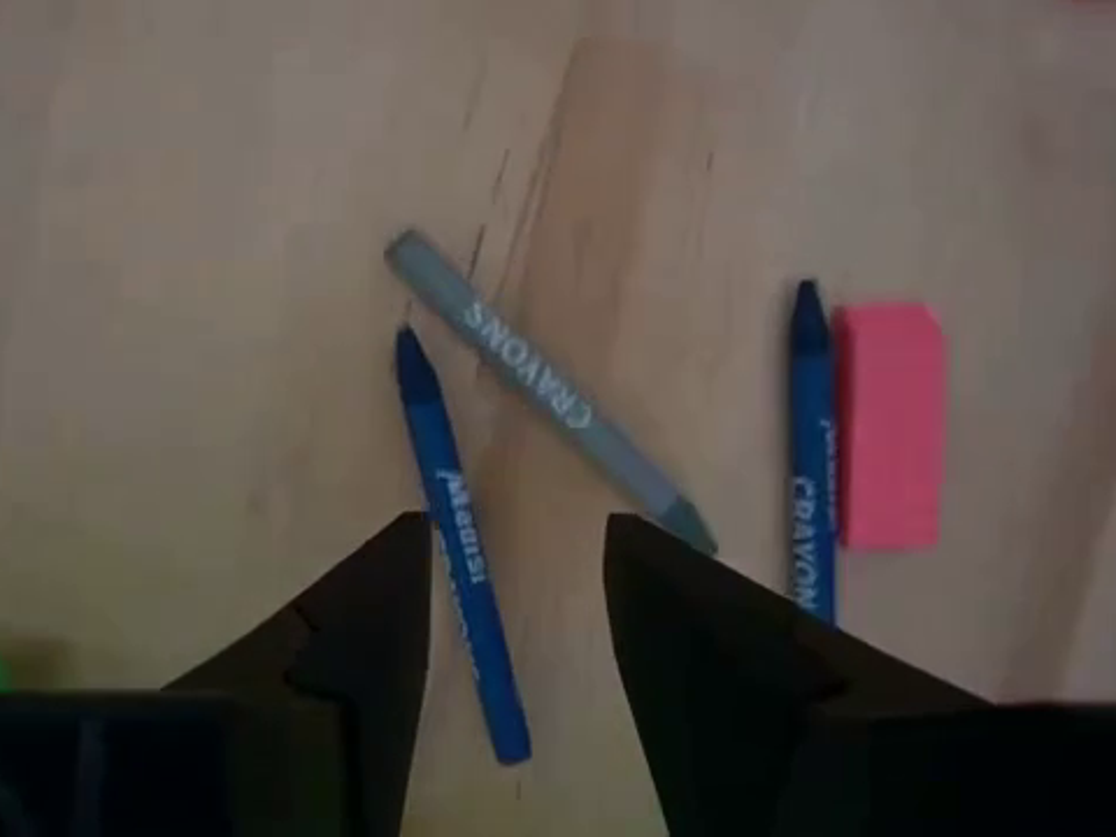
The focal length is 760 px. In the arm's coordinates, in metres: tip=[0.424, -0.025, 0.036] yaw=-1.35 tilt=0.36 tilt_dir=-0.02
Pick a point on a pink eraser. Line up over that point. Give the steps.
Pink eraser: pixel (889, 419)
Going straight down, the gripper lands at: (495, 520)
Error right in the image: about 0.080 m
Error up in the image: about 0.020 m
Image right, in the arm's axes = (cos(yaw), sin(yaw)) = (cos(-1.35), sin(-1.35)) = (0.219, -0.976)
Image up, in the arm's axes = (-sin(yaw), cos(yaw)) = (0.976, 0.219)
Move = error right * image right + error up * image up = 0.080 * (0.219, -0.976) + 0.020 * (0.976, 0.219) = (0.037, -0.074) m
New position = tip + move = (0.424, -0.025) + (0.037, -0.074) = (0.461, -0.099) m
Distance to move = sqrt(0.037^2 + (-0.074)^2) = 0.083 m
Lined up before the move (within 0.02 m)? 0.083 >= 0.02, so no
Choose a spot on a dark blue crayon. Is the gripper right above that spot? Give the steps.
Dark blue crayon: pixel (463, 554)
Going straight down, the gripper lands at: (495, 520)
Error right in the image: about -0.007 m
Error up in the image: about -0.006 m
Image right, in the arm's axes = (cos(yaw), sin(yaw)) = (cos(-1.35), sin(-1.35)) = (0.219, -0.976)
Image up, in the arm's axes = (-sin(yaw), cos(yaw)) = (0.976, 0.219)
Move = error right * image right + error up * image up = -0.007 * (0.219, -0.976) + (-0.006) * (0.976, 0.219) = (-0.007, 0.006) m
New position = tip + move = (0.424, -0.025) + (-0.007, 0.006) = (0.417, -0.019) m
Distance to move = sqrt((-0.007)^2 + 0.006^2) = 0.009 m
Lined up (within 0.02 m)? 0.009 < 0.02, so yes
